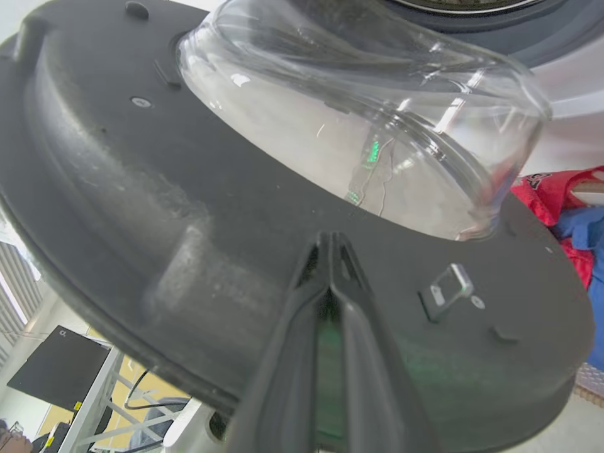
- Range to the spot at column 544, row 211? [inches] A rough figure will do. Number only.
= 16
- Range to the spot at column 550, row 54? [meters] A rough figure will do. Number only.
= 0.29
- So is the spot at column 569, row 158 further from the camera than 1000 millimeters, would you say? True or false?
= False.
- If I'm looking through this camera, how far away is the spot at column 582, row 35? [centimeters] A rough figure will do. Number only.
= 25
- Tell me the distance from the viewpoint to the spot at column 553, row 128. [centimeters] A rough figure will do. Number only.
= 38
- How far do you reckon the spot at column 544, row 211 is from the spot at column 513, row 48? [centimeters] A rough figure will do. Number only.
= 22
